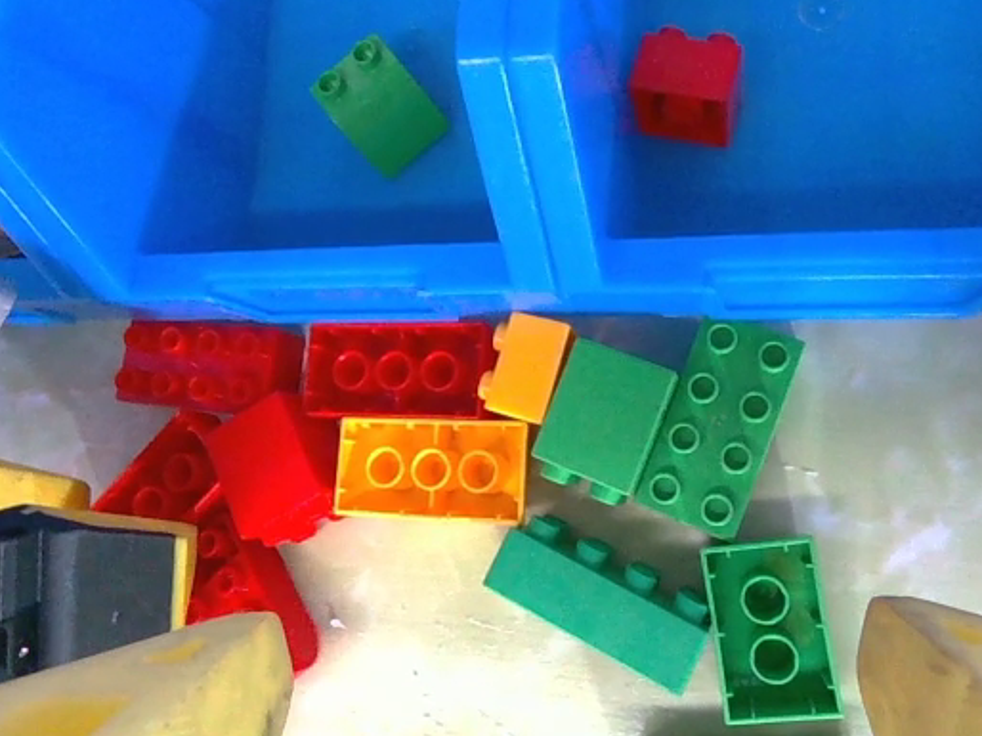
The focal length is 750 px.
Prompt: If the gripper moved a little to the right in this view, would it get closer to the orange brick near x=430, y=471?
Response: no

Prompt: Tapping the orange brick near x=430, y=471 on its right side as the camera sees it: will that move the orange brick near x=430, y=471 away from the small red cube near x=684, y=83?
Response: yes

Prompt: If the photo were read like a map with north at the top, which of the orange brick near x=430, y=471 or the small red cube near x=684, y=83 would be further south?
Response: the orange brick

